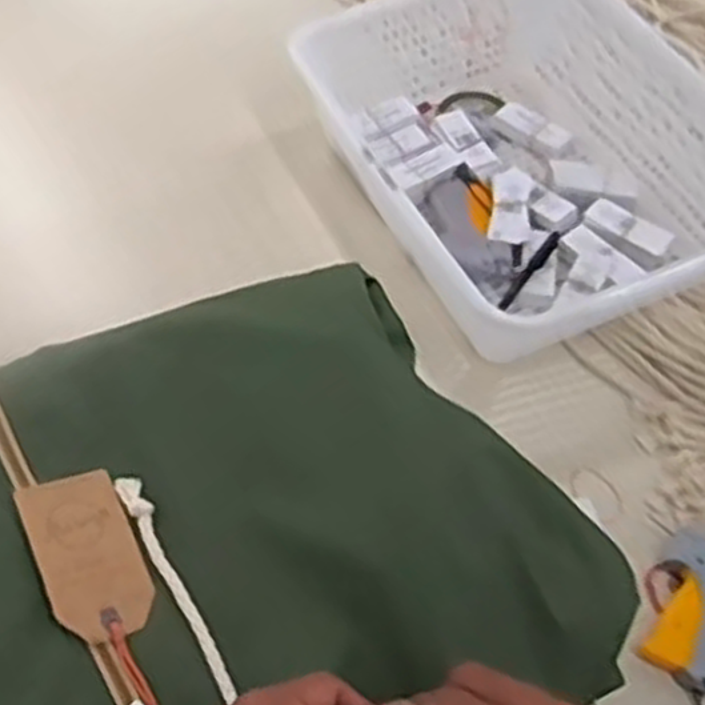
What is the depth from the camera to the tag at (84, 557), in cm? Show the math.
Edges: (49, 482), (105, 643)
Real size across the view ~ 9.8 cm
Size in the image = sqrt((105 - 49)**2 + (643 - 482)**2) = 170 px
Focal length ~ 980 px
Depth = focal length * real size / size in the image = 980 * 9.8 / 170 = 56.5 cm
